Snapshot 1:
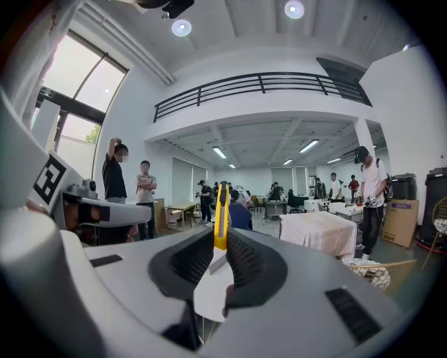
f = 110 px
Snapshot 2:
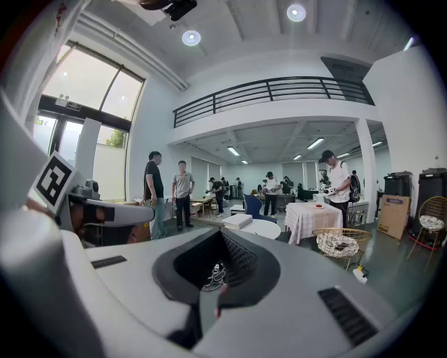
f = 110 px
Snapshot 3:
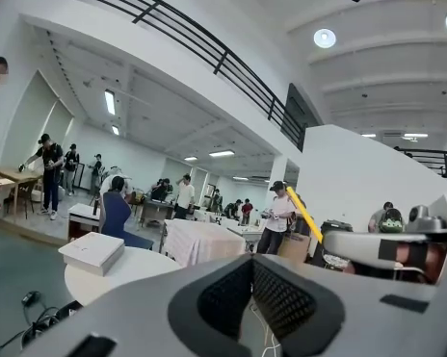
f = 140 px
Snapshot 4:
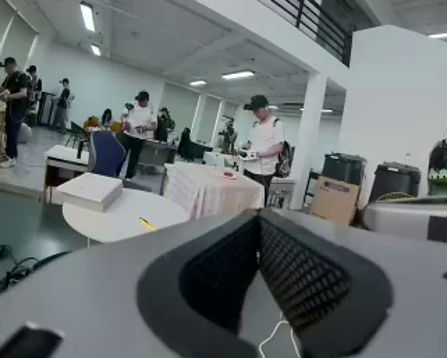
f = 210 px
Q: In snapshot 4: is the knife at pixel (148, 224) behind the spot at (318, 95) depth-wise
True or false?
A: False
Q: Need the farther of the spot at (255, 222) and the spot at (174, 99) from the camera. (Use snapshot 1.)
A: The spot at (255, 222) is deeper.
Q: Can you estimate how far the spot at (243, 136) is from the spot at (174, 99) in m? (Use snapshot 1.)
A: roughly 2.42 metres
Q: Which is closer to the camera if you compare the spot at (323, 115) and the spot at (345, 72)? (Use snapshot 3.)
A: That's the spot at (345, 72).
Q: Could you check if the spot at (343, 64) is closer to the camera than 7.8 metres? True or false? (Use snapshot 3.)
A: True
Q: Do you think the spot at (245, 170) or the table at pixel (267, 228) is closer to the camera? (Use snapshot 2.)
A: The table at pixel (267, 228), I think.
